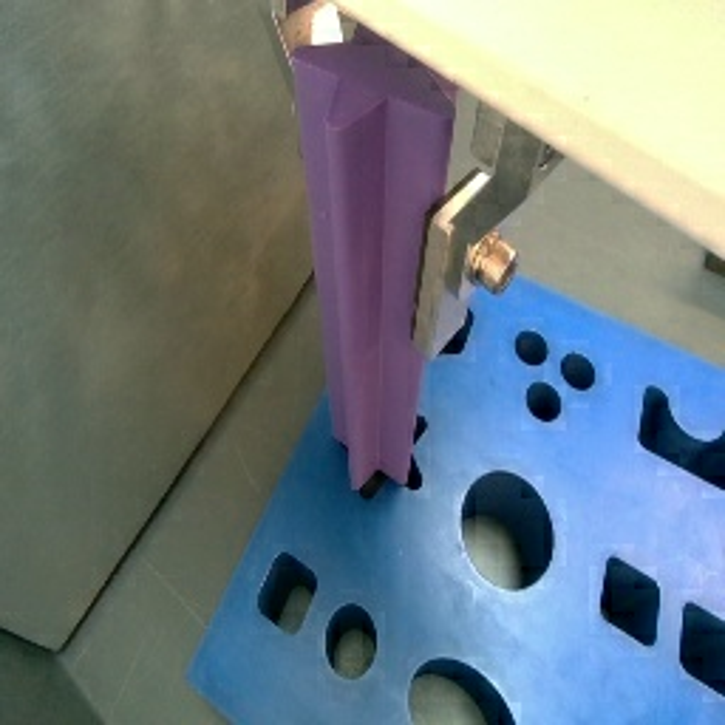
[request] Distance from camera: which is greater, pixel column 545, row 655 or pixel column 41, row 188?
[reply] Pixel column 41, row 188 is further.
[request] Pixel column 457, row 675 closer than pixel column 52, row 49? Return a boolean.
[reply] true
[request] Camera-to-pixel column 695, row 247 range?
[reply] Roughly 13.6in from the viewpoint.
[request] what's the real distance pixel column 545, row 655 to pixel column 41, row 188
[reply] Just about 11.7in.
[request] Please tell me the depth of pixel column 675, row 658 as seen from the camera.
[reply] Depth: 7.2in.
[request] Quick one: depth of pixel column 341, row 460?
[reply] 9.0in or so.
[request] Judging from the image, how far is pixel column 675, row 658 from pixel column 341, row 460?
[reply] It comes to 6.2in.
